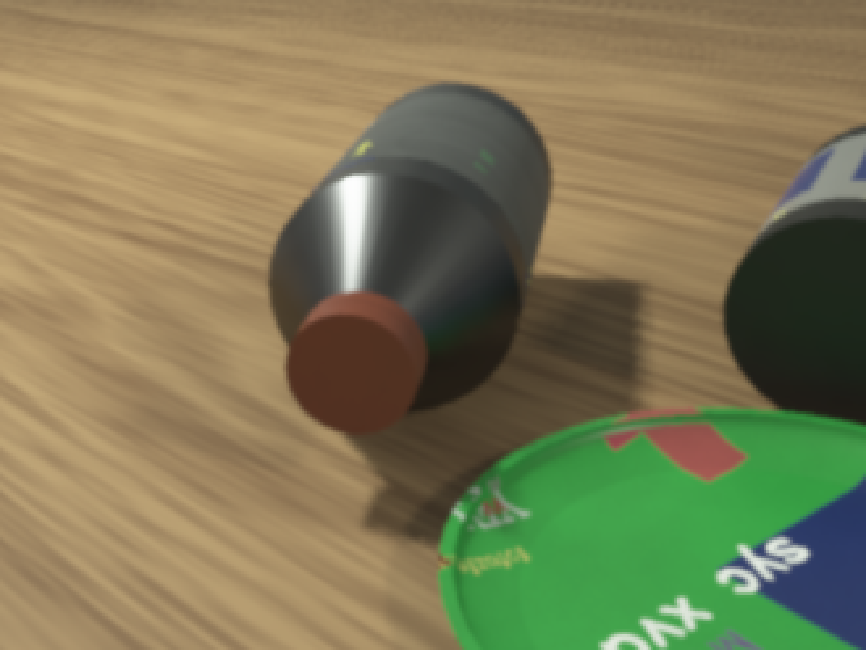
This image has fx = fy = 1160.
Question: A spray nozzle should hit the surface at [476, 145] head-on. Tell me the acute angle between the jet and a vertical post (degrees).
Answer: 30 degrees

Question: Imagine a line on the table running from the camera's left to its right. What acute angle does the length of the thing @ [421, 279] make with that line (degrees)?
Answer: 80 degrees

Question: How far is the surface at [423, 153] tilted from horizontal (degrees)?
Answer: 9 degrees

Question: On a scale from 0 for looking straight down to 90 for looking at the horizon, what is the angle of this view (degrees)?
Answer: 66 degrees

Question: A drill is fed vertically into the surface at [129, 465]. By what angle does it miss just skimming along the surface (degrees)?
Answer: 90 degrees

